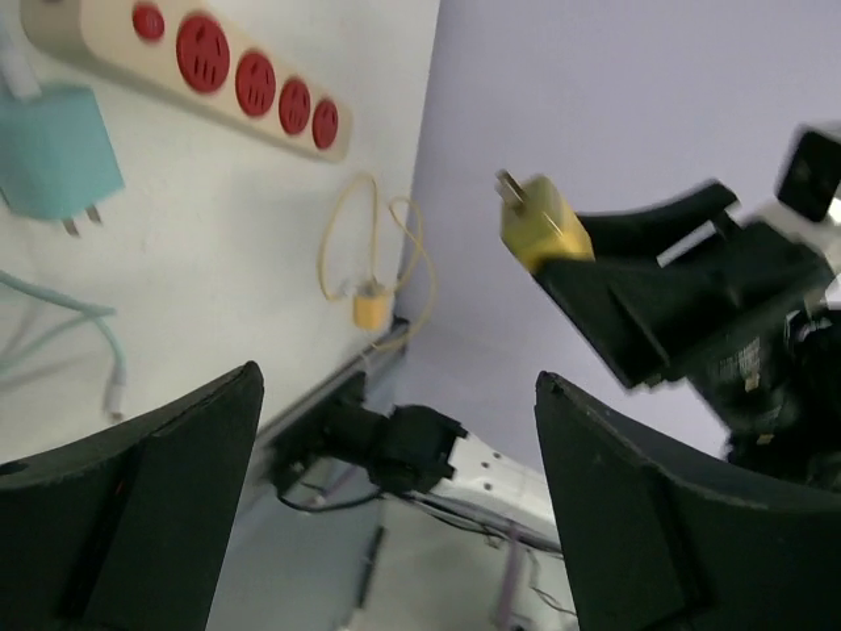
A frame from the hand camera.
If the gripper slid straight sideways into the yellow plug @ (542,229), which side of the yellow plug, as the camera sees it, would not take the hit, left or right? right
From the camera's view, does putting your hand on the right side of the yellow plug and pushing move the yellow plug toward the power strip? yes
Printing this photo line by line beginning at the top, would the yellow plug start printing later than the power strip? yes
